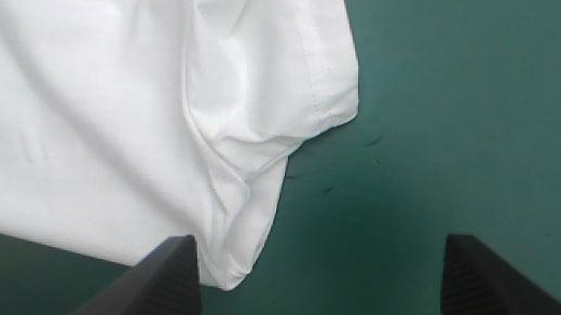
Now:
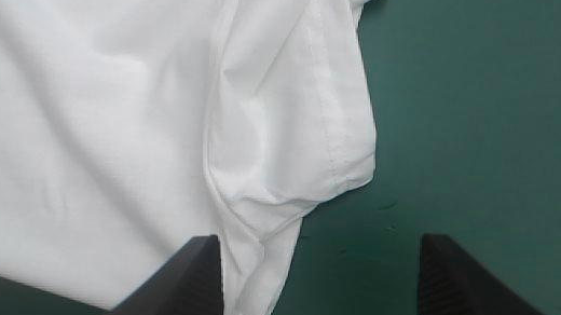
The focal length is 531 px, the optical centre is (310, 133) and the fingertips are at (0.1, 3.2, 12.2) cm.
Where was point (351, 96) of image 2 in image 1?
[331, 27]
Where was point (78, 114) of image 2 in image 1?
[51, 61]
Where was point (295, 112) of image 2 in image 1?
[274, 47]
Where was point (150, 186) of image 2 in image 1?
[130, 130]
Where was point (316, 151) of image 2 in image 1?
[298, 86]
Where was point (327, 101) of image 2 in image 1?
[307, 34]
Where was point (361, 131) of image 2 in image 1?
[343, 63]
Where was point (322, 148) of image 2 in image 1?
[303, 83]
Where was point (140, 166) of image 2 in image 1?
[119, 110]
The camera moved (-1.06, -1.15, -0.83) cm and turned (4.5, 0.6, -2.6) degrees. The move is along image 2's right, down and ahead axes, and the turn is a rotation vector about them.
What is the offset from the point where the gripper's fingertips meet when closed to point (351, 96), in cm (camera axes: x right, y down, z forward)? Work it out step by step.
Same point in image 1: (331, 27)
Lens distortion: small
With the camera's turn undone = (331, 27) rotated by (-4.5, -0.6, 2.6) degrees = (329, 71)
Disparity in y = 71 - 96 = -25 px
Pixels from centre = 71 - 133 = -62 px
Depth = (focal length × move down - pixels from centre × move ahead) / disparity = (531 × (-1.15) - (-62) × (-0.83)) / (-25) = (-610.65 - 51.46) / (-25) = -662.11 / (-25) = 26.5 cm
Right of the camera = (x - centre x) × depth / focal length = (351 - 310) × 26.5 / 531 = 2.0 cm
Down from the camera = (y - centre y) × depth / focal length = (96 - 133) × 26.5 / 531 = -1.8 cm
From the fingertips = (right, down, depth) - fingertips = (2.0, -1.8, 26.5) - (0.1, 3.2, 12.2) = (1.9, -5.0, 14.3) cm
Between the fingers? no
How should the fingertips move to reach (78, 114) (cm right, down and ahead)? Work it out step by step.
Same point in image 1: (51, 61)
Lens distortion: small
With the camera's turn undone = (51, 61) rotated by (-4.5, -0.6, 2.6) degrees = (49, 91)
Disparity in x = 49 - 78 = -29 px
Pixels from centre = 49 - 310 = -261 px
Depth = (focal length × move right - pixels from centre × move ahead) / disparity = (531 × (-1.06) - (-261) × (-0.83)) / (-29) = (-562.86 - 216.63) / (-29) = -779.49 / (-29) = 26.9 cm
Right of the camera = (x - centre x) × depth / focal length = (78 - 310) × 26.9 / 531 = -11.8 cm
Down from the camera = (y - centre y) × depth / focal length = (114 - 133) × 26.9 / 531 = -1.0 cm
From the fingertips = (right, down, depth) - fingertips = (-11.8, -1.0, 26.9) - (0.1, 3.2, 12.2) = (-11.9, -4.2, 14.7) cm
Between the fingers? no
